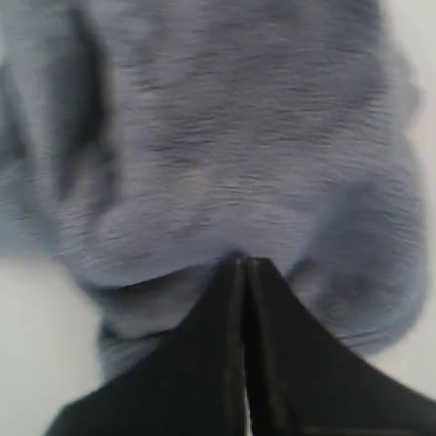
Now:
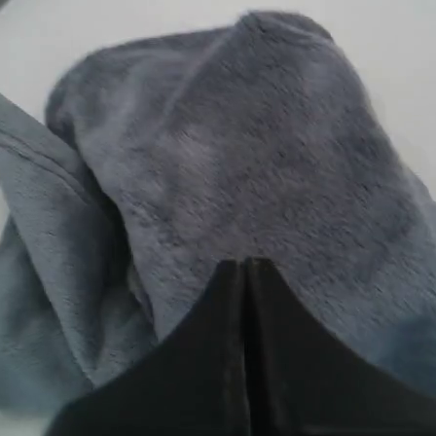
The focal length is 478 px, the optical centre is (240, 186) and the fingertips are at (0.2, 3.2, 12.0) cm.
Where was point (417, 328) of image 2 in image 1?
[357, 194]
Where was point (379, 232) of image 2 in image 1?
[343, 97]
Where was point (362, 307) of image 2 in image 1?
[309, 167]
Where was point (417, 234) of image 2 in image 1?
[380, 102]
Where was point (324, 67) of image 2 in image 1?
out of view
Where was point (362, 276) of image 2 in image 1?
[316, 138]
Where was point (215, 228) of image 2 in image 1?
[191, 76]
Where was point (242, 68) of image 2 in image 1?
out of view
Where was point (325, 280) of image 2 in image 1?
[281, 138]
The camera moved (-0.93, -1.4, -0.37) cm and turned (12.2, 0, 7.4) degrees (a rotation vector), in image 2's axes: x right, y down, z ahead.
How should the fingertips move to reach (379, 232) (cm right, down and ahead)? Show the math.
Same point in image 1: (343, 97)
Lens distortion: small
Corrected for the turn = (343, 97) rotated by (-12.2, 0, -7.4) degrees = (335, 187)
Disparity in y = 187 - 232 = -45 px
Pixels from centre = 187 - 186 = 1 px
Depth = (focal length · move down - pixels from centre · move ahead) / disparity = (478 · (-1.4) - 1 · (-0.37)) / (-45) = (-669.2 - (-0.37)) / (-45) = -668.83 / (-45) = 14.9 cm
Right of the camera = (x - centre x) · depth / focal length = (379 - 240) · 14.9 / 478 = 4.3 cm
Down from the camera = (y - centre y) · depth / focal length = (232 - 186) · 14.9 / 478 = 1.4 cm
From the fingertips = (right, down, depth) - fingertips = (4.3, 1.4, 14.9) - (0.2, 3.2, 12.0) = (4.1, -1.8, 2.9) cm
Between the fingers? no
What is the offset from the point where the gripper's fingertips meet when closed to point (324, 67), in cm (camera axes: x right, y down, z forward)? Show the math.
Same point in image 1: out of view, so can't triangulate
Estimated depth ≈ 17.1 cm
Right of the camera = (x - centre x) · depth / focal length = (324 - 240) · 17.1 / 478 = 3.0 cm
Down from the camera = (y - centre y) · depth / focal length = (67 - 186) · 17.1 / 478 = -4.3 cm
From the fingertips = (right, down, depth) - fingertips = (3.0, -4.3, 17.1) - (0.2, 3.2, 12.0) = (2.8, -7.5, 5.1) cm
Between the fingers? no
